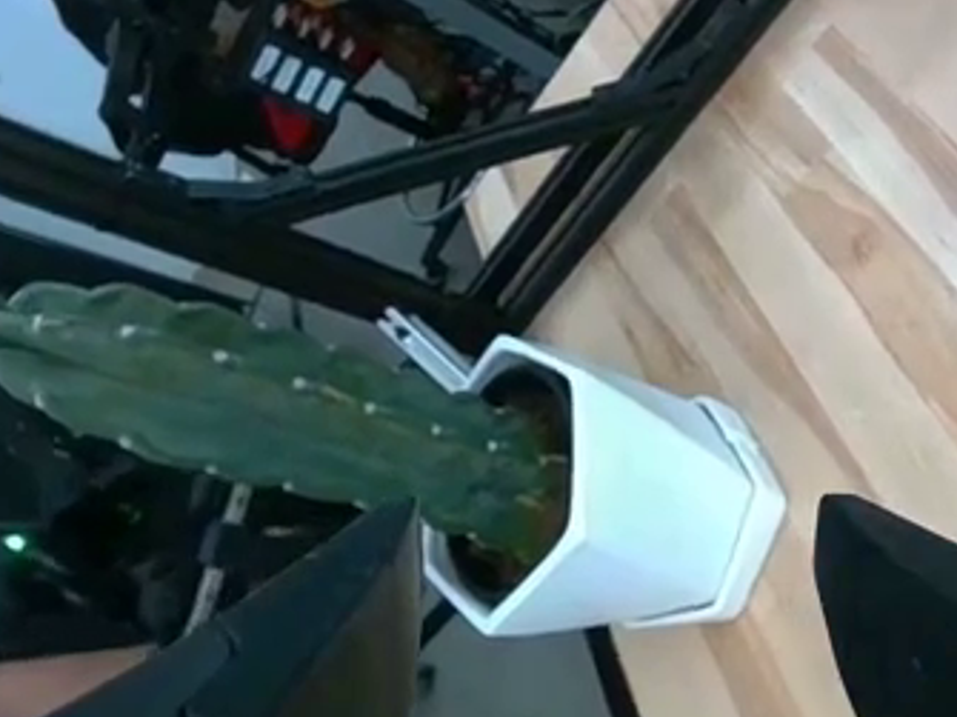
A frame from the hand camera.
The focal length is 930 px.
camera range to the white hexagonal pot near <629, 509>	40.9 centimeters
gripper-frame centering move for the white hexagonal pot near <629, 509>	right: 2.2 centimeters, then down: 13.9 centimeters
